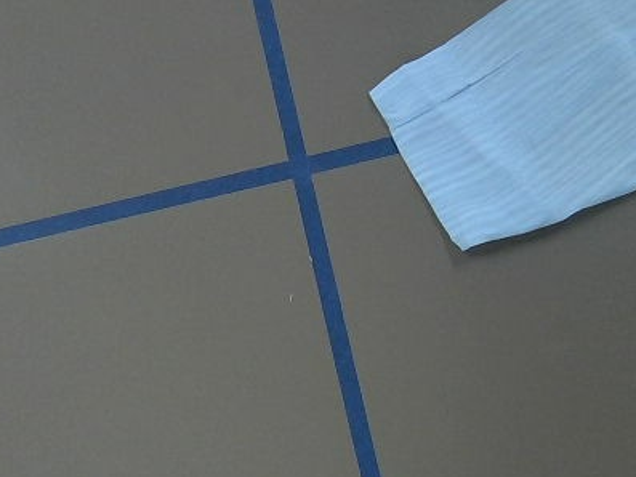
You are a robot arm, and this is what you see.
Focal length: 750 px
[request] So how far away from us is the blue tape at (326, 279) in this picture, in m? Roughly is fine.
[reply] It's 0.39 m away.
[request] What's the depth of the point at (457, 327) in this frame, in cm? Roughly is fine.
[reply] That's 39 cm.
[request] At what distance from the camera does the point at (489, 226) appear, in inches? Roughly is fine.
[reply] Estimated at 15 in.
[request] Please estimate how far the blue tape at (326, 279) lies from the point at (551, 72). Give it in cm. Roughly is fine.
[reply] Around 16 cm.
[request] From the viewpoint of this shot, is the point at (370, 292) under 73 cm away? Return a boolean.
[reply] True
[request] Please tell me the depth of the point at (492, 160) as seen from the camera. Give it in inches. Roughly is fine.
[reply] Depth: 16 in.
